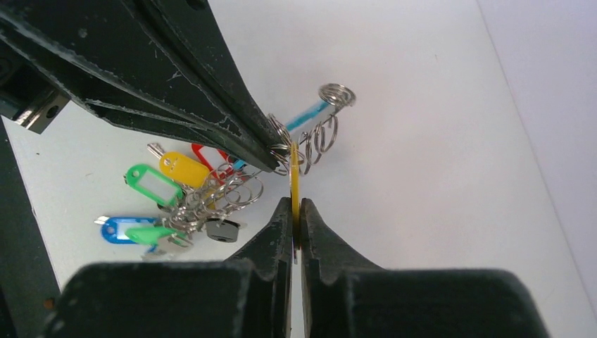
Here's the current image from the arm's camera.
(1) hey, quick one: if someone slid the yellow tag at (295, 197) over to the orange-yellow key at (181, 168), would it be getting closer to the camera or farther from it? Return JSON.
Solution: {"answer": "farther"}
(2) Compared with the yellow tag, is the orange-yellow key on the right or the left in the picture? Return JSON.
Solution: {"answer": "left"}
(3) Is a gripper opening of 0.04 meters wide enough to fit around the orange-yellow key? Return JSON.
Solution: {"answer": true}
